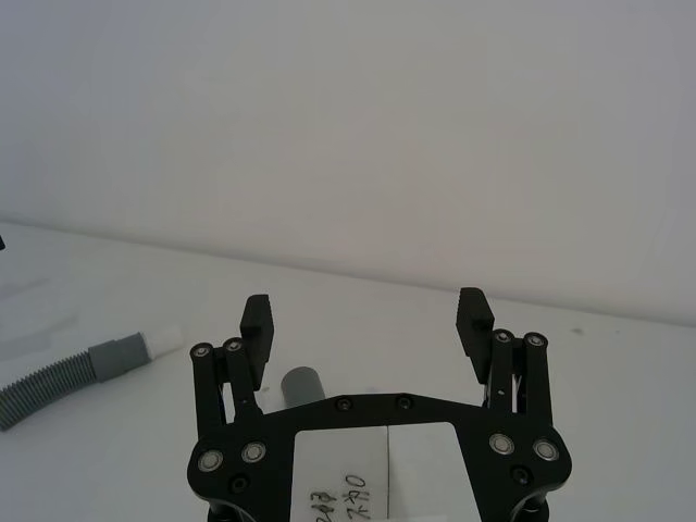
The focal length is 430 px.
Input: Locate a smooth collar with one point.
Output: column 119, row 358
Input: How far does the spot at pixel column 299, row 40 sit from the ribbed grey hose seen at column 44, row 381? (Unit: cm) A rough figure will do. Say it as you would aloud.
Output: thirty-two centimetres
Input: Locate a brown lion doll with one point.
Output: no brown lion doll in this image
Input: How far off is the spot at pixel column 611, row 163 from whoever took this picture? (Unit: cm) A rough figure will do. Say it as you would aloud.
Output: thirty-five centimetres
